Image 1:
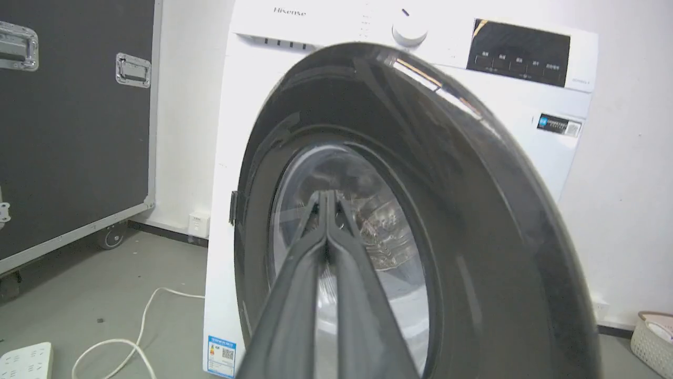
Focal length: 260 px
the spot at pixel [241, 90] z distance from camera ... 44.3cm
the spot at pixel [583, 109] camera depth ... 37.7cm
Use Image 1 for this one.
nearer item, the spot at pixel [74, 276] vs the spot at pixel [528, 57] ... the spot at pixel [528, 57]
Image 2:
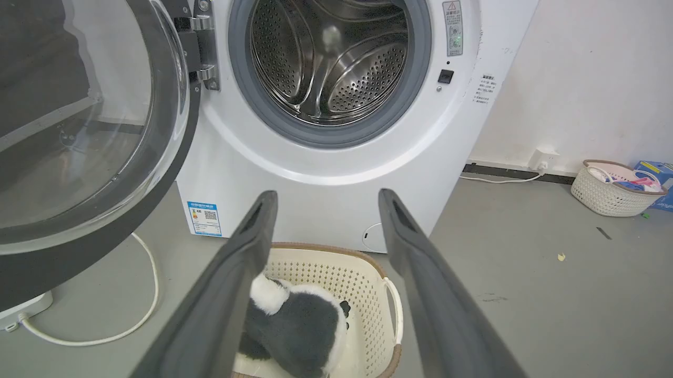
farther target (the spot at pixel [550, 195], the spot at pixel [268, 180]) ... the spot at pixel [550, 195]
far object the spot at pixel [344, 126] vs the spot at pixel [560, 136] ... the spot at pixel [560, 136]
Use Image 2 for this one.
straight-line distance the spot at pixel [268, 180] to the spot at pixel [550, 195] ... 121.2cm
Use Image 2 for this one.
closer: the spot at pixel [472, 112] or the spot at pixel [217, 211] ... the spot at pixel [472, 112]
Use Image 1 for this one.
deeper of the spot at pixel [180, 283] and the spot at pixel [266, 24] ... the spot at pixel [180, 283]
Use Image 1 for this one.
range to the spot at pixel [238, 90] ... 44.3cm
